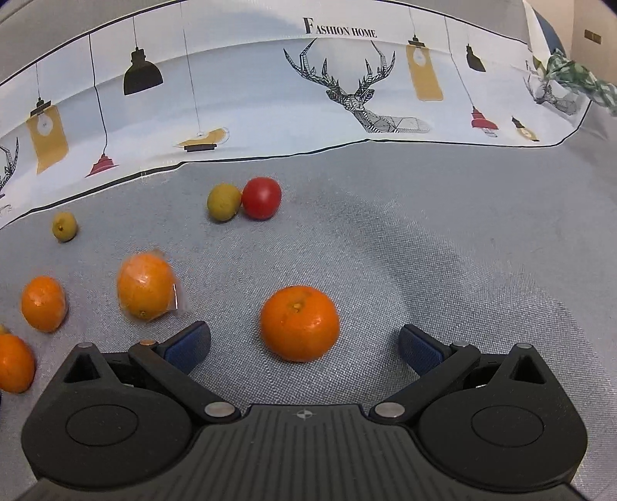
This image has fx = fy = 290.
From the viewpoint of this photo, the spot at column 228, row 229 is 19.8 cm away.
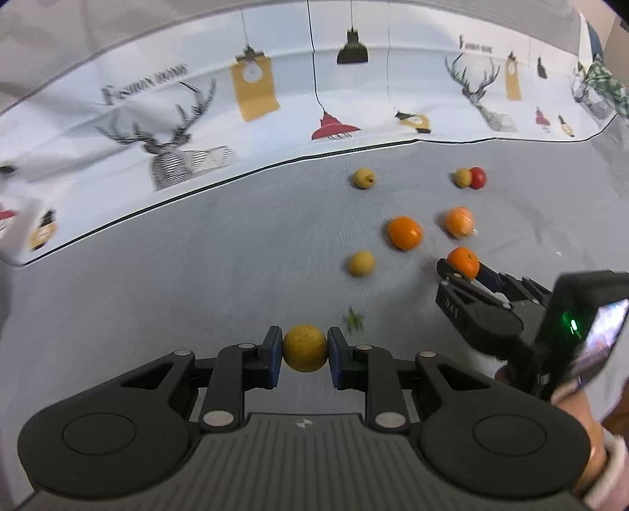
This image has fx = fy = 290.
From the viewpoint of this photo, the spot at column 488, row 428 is 5.0 cm away.
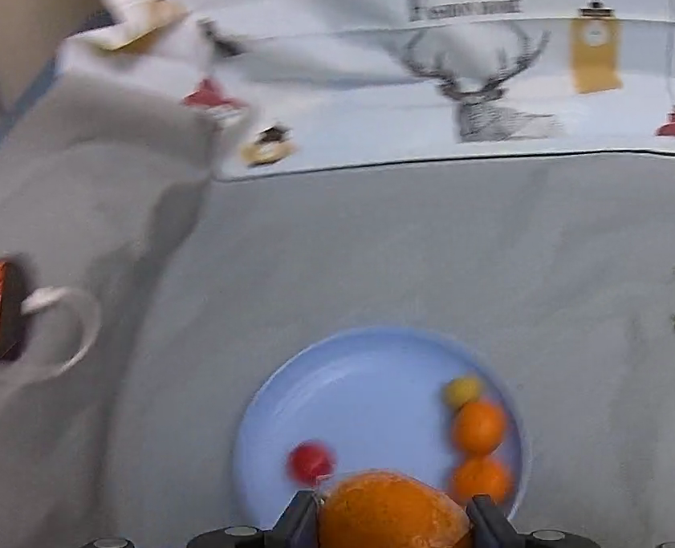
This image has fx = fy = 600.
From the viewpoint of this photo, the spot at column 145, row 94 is 46.7 cm away.
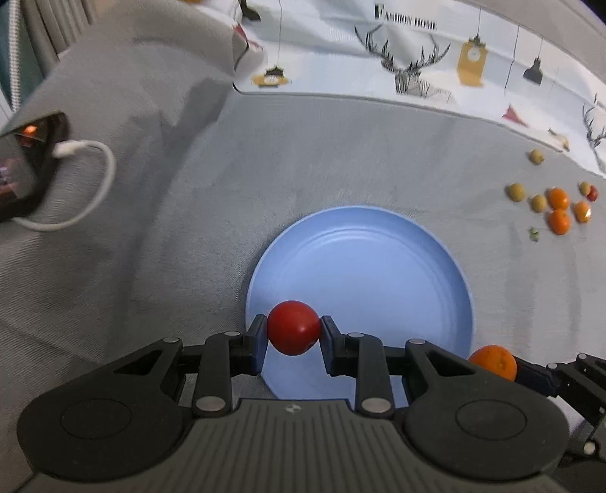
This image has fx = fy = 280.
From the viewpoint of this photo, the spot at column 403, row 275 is 24.4 cm away.
